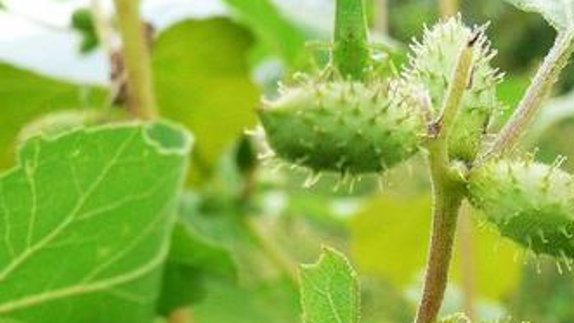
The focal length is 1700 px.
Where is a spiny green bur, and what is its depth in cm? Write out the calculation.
Location: (342, 125)
Edges: (262, 122), (423, 129)
Apparent size = √((423 - 262)² + (129 - 122)²) = 161 px
True size ≈ 1.7 cm
Distance from the camera = focal length · true size / apparent size = 1700 · 1.7 / 161 = 18.0 cm
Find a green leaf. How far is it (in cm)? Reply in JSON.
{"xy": [75, 252], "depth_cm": 23.9}
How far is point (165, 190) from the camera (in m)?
0.237
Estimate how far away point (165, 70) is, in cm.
31.0
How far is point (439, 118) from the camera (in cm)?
19.0
